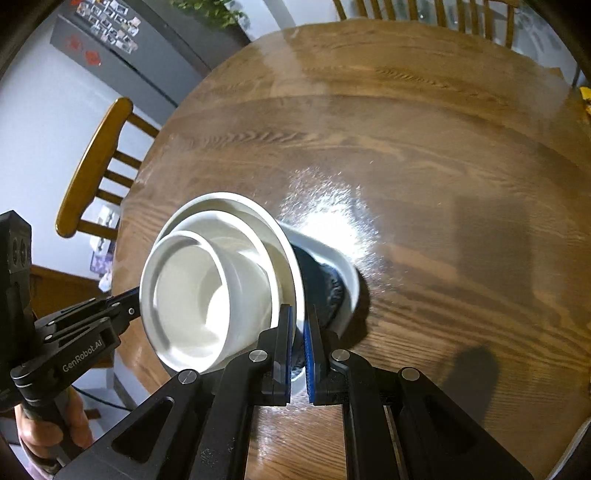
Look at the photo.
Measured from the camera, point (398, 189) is one hundred ninety-two millimetres away.
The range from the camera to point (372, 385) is sixty millimetres.
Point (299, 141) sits two hundred forty-eight millimetres from the camera.
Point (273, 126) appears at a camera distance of two hundred seventy-two millimetres.
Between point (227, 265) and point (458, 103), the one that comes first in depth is point (227, 265).
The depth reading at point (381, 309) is one hundred seventy-five millimetres.
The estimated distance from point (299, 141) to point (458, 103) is two hundred sixteen millimetres.
